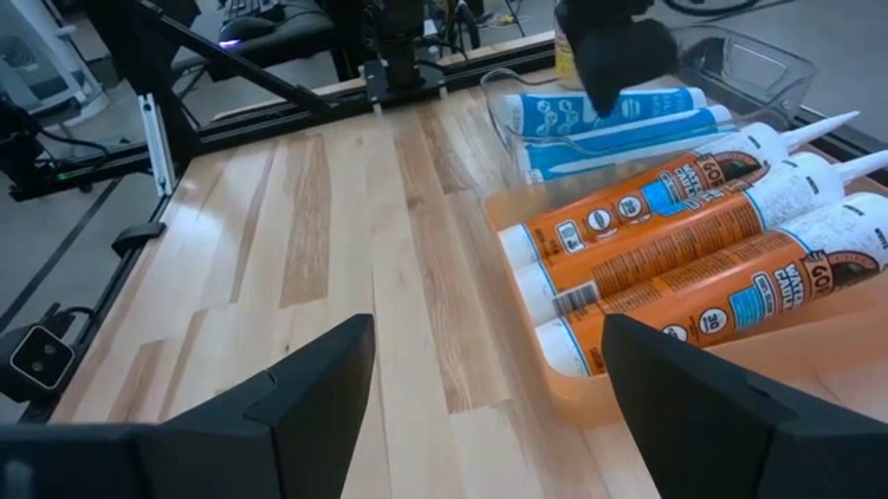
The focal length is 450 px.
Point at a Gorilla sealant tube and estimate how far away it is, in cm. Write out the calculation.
Position in the image: (695, 226)
Edge pixels: (694, 198), (715, 250)
Span in the image = √((715 - 694)² + (250 - 198)²) = 56 px
True span ≈ 3.9 cm
Distance = focal length × true span / span in the image = 450 × 3.9 / 56 = 31.3 cm
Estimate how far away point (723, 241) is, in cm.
28.4
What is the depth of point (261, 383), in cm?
6.9
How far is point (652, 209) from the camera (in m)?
0.32
